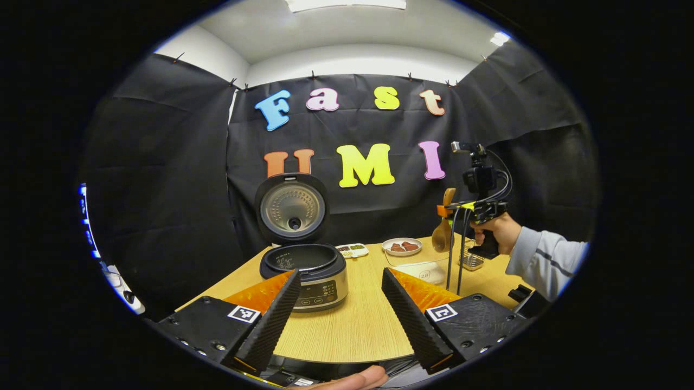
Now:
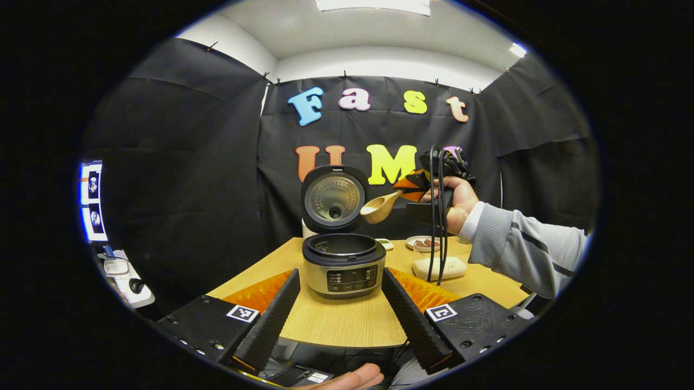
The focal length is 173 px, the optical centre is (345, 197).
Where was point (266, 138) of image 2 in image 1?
[235, 146]
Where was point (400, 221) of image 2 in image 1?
[375, 223]
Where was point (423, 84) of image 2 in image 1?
[394, 79]
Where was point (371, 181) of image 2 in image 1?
[342, 184]
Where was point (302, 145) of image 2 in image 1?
[271, 152]
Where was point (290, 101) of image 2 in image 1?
[257, 106]
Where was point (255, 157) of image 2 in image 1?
[224, 166]
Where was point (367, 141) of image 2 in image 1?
[337, 142]
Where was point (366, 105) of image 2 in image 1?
[335, 105]
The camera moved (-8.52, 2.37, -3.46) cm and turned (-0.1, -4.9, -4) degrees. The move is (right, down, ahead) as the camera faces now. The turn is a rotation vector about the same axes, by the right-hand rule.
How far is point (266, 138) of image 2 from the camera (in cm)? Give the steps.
Same point in image 1: (235, 146)
Lens distortion: too large to triangulate
Depth by eye ~ 102.2 cm
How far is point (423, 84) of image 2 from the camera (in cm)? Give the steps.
Same point in image 1: (394, 79)
Lens distortion: too large to triangulate
Depth by eye ~ 101.2 cm
